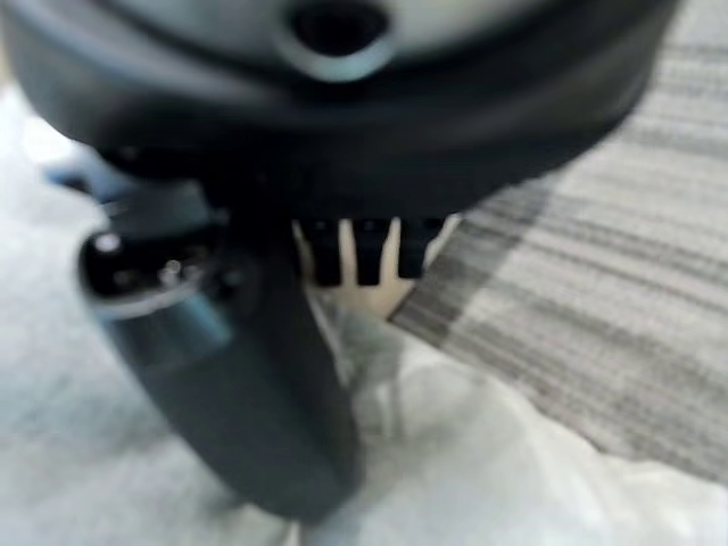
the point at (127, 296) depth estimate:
6 centimeters
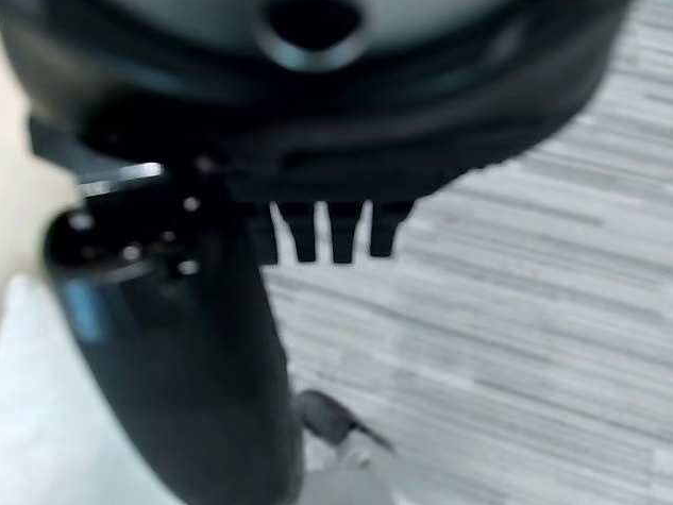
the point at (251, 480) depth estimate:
8 centimeters
